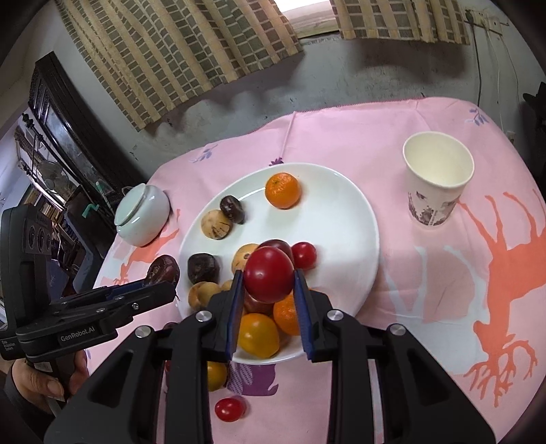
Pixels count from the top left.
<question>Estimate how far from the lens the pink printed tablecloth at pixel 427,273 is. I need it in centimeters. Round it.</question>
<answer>16 centimeters</answer>
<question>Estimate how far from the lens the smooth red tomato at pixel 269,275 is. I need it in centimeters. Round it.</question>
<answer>11 centimeters</answer>
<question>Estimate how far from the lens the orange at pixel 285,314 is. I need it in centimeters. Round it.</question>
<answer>17 centimeters</answer>
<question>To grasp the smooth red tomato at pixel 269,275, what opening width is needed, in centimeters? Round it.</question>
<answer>3 centimeters</answer>
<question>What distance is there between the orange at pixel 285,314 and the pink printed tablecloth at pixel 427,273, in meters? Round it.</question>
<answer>0.14 meters</answer>
